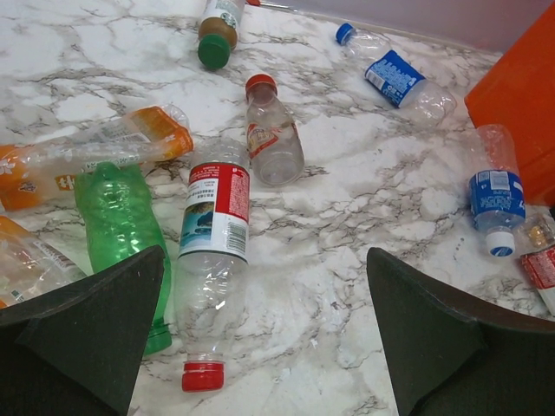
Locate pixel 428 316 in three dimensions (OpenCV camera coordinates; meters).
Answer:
(0.039, 0.027, 0.089)

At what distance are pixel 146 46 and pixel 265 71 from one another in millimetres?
163

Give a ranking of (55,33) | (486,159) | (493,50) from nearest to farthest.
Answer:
1. (55,33)
2. (486,159)
3. (493,50)

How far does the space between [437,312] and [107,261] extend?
24.7 cm

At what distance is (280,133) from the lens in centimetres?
37.7

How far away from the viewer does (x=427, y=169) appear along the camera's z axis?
0.505m

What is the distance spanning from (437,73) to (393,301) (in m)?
0.659

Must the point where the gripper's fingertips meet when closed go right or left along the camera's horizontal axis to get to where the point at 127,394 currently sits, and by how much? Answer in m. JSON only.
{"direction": "left", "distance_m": 0.045}

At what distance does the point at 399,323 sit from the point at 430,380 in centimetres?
2.3

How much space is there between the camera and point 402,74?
520mm

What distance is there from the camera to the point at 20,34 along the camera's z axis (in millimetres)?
390

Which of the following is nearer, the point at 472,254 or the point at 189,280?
the point at 189,280

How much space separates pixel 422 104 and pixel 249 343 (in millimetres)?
437

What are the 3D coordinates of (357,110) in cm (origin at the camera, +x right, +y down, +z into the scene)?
(11.8, -15.5, 51.7)

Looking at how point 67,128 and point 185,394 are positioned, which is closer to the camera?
point 185,394

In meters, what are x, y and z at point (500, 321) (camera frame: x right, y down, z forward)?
(0.046, 0.023, 0.070)

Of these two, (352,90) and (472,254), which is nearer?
(472,254)

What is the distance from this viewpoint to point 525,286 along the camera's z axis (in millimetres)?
460

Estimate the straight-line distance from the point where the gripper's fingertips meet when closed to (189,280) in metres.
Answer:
0.144

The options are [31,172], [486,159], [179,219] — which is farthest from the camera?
[486,159]

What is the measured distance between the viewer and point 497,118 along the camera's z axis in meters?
0.559

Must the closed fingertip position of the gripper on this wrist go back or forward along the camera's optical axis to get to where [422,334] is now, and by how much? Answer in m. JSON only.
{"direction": "back", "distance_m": 0.057}

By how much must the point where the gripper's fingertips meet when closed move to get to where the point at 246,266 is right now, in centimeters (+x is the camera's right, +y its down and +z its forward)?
(-2.3, 2.9, 15.3)

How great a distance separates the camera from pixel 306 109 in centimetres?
48.2

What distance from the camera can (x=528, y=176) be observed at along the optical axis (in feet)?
1.679

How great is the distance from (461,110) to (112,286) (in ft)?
2.186

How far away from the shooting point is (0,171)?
0.255 metres
